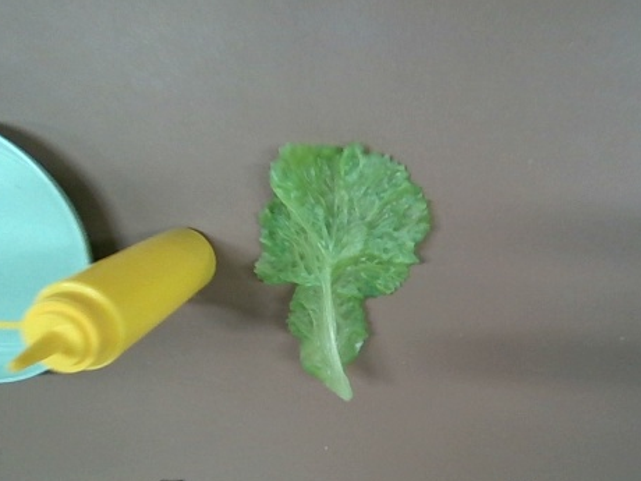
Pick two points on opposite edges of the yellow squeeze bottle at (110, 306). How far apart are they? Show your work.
Actual size: about 4.7 cm
Endpoints: (90, 266), (130, 346)
Apparent size = sqrt((130 - 90)^2 + (346 - 266)^2) = 89 px
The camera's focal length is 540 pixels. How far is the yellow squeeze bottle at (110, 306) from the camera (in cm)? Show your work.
Depth = focal length * actual size / apparent size = 540 * 4.7 / 89 = 28.5 cm
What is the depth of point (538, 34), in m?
0.330
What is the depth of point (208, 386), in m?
0.430
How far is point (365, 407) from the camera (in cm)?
42.5
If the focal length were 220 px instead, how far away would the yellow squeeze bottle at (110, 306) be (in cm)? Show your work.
Depth = focal length * actual size / apparent size = 220 * 4.7 / 89 = 11.6 cm
